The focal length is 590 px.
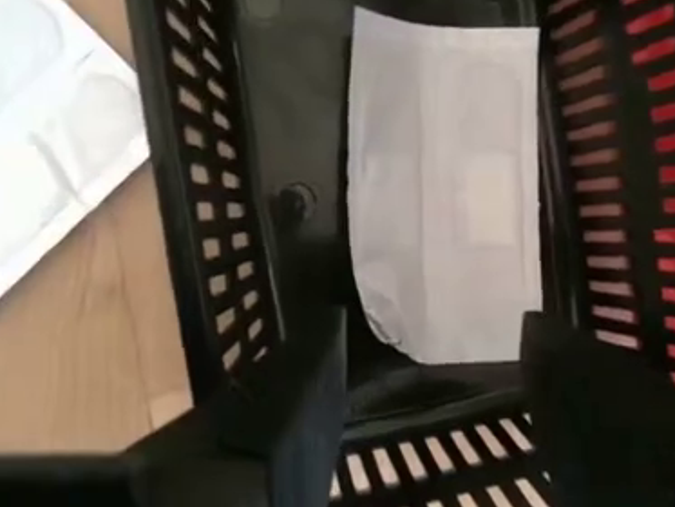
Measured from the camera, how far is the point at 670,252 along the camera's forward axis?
0.423 ft

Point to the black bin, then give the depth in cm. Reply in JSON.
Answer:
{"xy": [198, 185], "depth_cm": 10.8}

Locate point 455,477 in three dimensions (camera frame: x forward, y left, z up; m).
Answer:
(0.136, -0.027, -0.052)

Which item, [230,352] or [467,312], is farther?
[467,312]

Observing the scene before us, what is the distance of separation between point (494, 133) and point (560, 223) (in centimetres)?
3.1

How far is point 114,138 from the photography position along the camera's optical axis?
14.7 centimetres

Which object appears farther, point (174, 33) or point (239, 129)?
point (239, 129)

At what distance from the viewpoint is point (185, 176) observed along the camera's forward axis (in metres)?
0.102

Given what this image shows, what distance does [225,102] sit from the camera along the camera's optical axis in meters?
0.139

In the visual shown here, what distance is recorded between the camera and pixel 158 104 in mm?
99

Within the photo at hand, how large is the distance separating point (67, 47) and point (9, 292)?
6.0 centimetres

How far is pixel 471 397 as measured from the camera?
0.159m

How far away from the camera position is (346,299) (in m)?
0.154

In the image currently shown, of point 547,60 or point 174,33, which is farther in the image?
point 547,60

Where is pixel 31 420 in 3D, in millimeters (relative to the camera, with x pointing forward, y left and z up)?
(148, 73, -40)

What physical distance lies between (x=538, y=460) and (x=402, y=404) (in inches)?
1.47

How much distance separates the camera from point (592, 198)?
0.149 m
